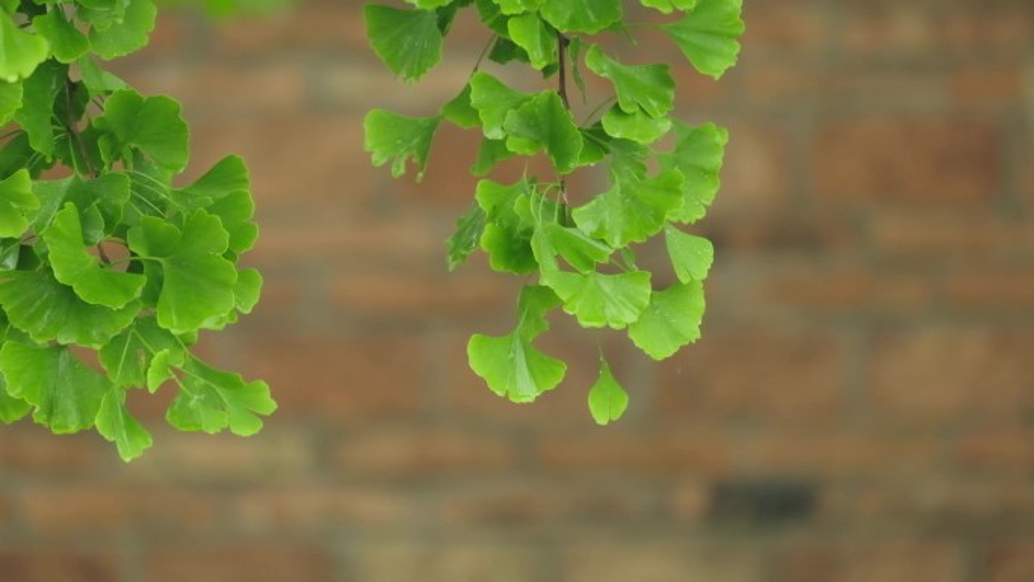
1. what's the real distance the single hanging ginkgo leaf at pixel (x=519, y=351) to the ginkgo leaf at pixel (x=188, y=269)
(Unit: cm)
The single hanging ginkgo leaf at pixel (x=519, y=351) and the ginkgo leaf at pixel (x=188, y=269) sit about 17 cm from each other.
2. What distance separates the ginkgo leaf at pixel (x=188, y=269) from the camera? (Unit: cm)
Measured from the camera, the ginkgo leaf at pixel (x=188, y=269) is 117 cm away.
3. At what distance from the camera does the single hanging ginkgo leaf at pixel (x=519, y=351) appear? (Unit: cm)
From the viewpoint of this photo, the single hanging ginkgo leaf at pixel (x=519, y=351) is 124 cm away.
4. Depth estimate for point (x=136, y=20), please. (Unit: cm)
The estimated depth of point (x=136, y=20) from the camera is 124 cm.
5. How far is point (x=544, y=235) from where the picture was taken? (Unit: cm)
Point (x=544, y=235) appears at a camera distance of 117 cm.
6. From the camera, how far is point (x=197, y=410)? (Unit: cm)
The scene depth at point (x=197, y=410) is 126 cm.
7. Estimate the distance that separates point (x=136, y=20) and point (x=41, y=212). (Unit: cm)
Measured point to point, point (x=136, y=20) and point (x=41, y=212) are 11 cm apart.
